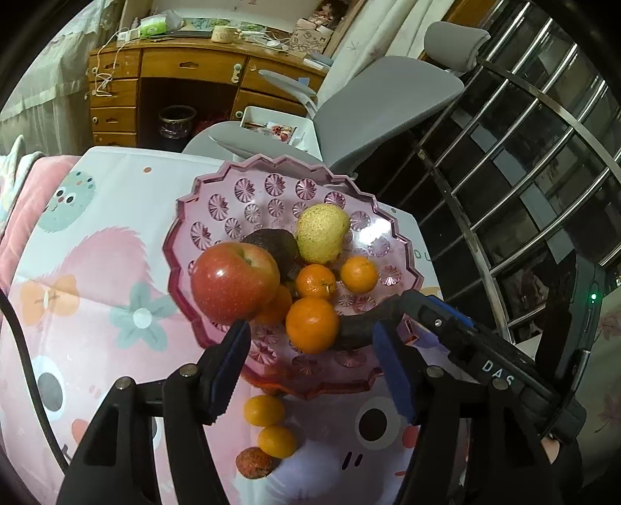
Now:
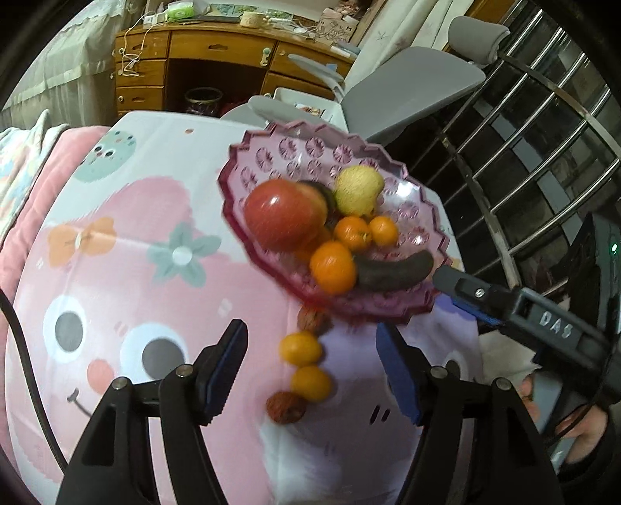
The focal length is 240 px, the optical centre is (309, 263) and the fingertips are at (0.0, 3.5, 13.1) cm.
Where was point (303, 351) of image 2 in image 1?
[267, 412]
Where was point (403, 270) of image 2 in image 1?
[368, 327]
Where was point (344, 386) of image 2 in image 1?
[313, 439]
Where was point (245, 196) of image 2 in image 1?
[194, 259]
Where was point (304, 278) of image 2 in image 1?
[261, 345]
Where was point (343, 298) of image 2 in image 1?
[302, 364]
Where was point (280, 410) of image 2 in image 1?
[248, 468]
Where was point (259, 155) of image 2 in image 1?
[212, 202]
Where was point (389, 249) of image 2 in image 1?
[359, 292]
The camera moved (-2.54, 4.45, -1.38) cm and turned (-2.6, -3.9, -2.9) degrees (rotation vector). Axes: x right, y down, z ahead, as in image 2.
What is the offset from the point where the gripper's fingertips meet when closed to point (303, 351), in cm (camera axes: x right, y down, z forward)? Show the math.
Match in image 1: (267, 412)
Lens distortion: too large to triangulate
Estimated depth ≈ 19.2 cm
Right of the camera ≈ -0.5 cm
Down from the camera ≈ 7.4 cm
Offset = (right, down, depth) - fingertips = (-0.5, 7.4, 19.2) - (0.0, 3.5, 13.1) = (-0.5, 3.9, 6.1) cm
Is that point where the fingertips would close? no
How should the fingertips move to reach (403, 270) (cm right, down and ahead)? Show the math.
Match in image 1: (368, 327)
Lens distortion: small
With the camera's turn undone = (368, 327) rotated by (2.6, 3.9, 2.9) degrees = (382, 320)
Disparity in y = 320 - 270 = 50 px
Pixels from centre = 320 - 263 = 57 px
Depth = (focal length * move down - pixels from centre * move ahead) / disparity = (240 * 4.45 - 57 * (-1.38)) / 50 = (1068 - (-78.66)) / 50 = 1146.66 / 50 = 22.9 cm
Right of the camera ≈ 9.5 cm
Down from the camera ≈ 0.7 cm
Offset = (right, down, depth) - fingertips = (9.5, 0.7, 22.9) - (0.0, 3.5, 13.1) = (9.5, -2.8, 9.8) cm
Is that point where the fingertips would close? no
